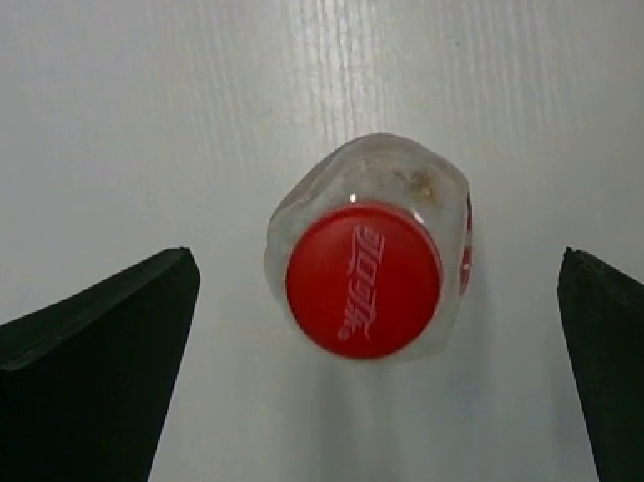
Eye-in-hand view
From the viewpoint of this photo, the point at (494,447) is 28 centimetres away.
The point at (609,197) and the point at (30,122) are 25 centimetres apart.
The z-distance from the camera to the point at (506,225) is 27 centimetres.
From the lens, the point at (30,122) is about 30 centimetres away.
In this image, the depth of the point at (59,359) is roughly 10 centimetres.
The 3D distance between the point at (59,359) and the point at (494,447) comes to 22 centimetres.
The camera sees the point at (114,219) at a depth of 30 centimetres.
